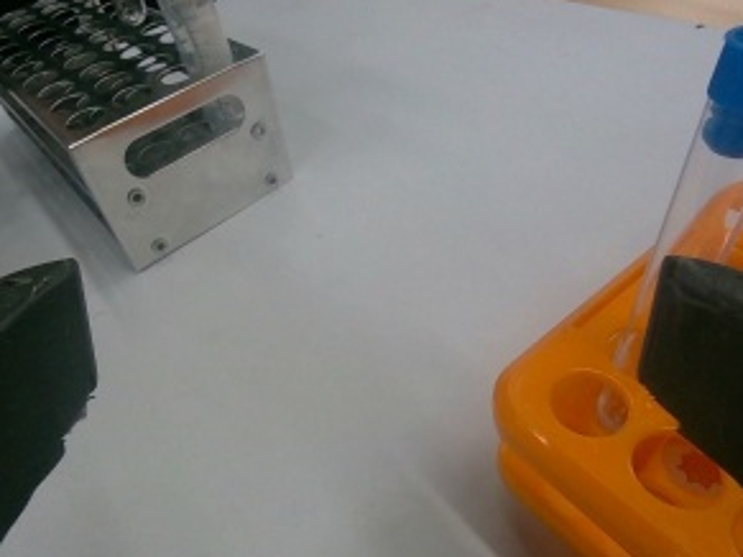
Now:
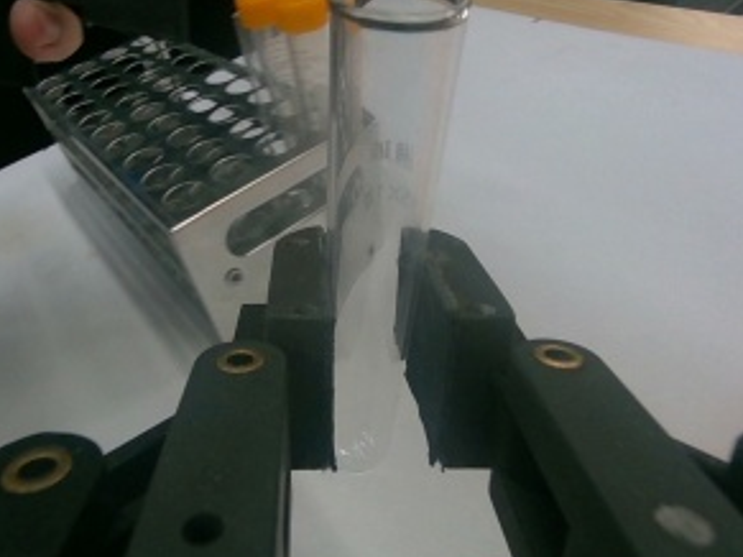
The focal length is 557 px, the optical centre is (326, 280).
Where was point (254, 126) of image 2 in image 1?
[158, 61]
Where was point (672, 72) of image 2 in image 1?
[569, 27]
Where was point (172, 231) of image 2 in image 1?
[69, 148]
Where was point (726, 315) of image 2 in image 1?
[570, 228]
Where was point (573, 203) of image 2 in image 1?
[460, 139]
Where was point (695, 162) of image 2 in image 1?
[573, 104]
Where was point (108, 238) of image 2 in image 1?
[38, 179]
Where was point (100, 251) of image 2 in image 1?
[30, 190]
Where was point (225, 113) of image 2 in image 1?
[136, 51]
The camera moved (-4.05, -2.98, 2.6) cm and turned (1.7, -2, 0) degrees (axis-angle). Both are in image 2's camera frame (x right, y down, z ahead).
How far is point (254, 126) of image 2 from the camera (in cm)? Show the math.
In image 1: (158, 61)
Lens distortion: small
With the camera's turn undone = (158, 61) rotated by (-1.7, 2, 0) degrees = (181, 82)
Shift in x = 181 - 254 = -73 px
Pixels from centre = 181 - 326 = -145 px
Depth = (focal length * move right - pixels from centre * move ahead) / shift = (557 * (-4.05) - (-145) * 2.6) / (-73) = (-2255.85 - (-377)) / (-73) = -1878.85 / (-73) = 25.7 cm
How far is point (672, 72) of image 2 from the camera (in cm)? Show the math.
In image 1: (569, 27)
Lens distortion: small
With the camera's turn undone = (569, 27) rotated by (-1.7, 2, 0) degrees = (589, 43)
Shift in x = 589 - 672 = -83 px
Pixels from centre = 589 - 326 = 263 px
Depth = (focal length * move right - pixels from centre * move ahead) / shift = (557 * (-4.05) - 263 * 2.6) / (-83) = (-2255.85 - 683.8) / (-83) = -2939.65 / (-83) = 35.4 cm
